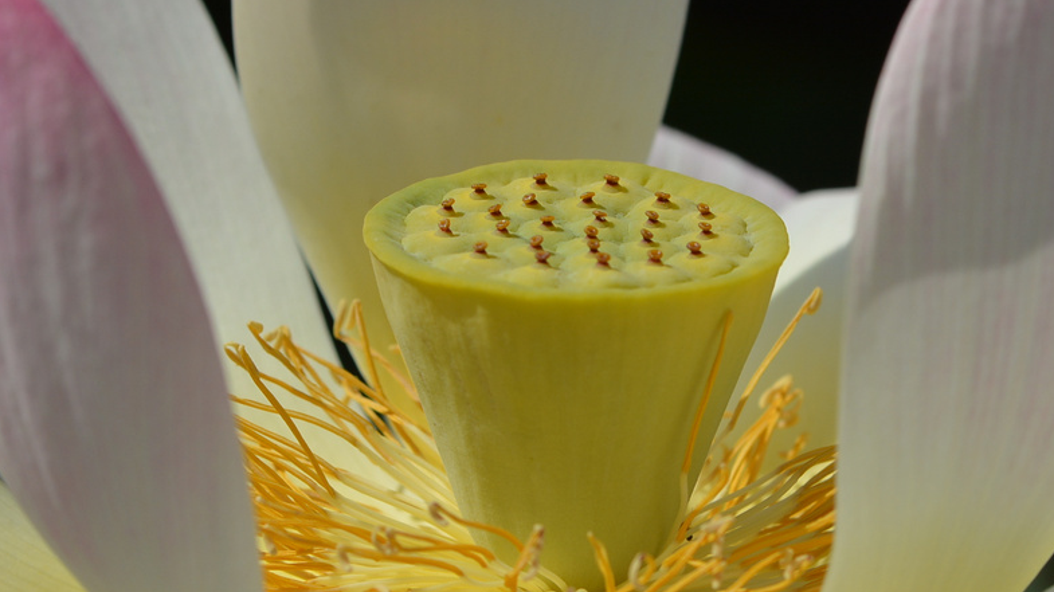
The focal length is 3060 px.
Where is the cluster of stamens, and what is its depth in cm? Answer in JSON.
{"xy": [492, 580], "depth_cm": 27.1}
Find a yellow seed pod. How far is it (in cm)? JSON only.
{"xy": [575, 341], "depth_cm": 24.9}
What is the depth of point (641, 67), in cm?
28.9
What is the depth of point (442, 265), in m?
0.251
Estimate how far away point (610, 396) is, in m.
0.252
